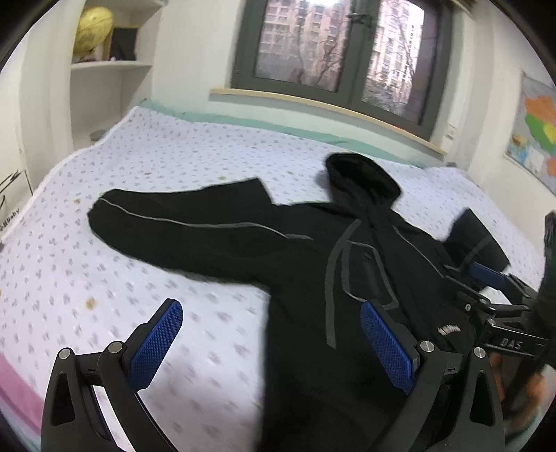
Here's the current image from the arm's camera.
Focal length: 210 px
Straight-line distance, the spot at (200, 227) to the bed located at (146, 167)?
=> It's about 0.323 meters.
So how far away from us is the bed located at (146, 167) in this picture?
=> About 0.488 meters from the camera.
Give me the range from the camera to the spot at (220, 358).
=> It's roughly 0.211 meters from the lens.
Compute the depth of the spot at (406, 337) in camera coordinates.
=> Its depth is about 0.070 meters.
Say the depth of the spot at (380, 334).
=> That's 0.083 meters.
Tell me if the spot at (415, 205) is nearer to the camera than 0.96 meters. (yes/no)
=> yes
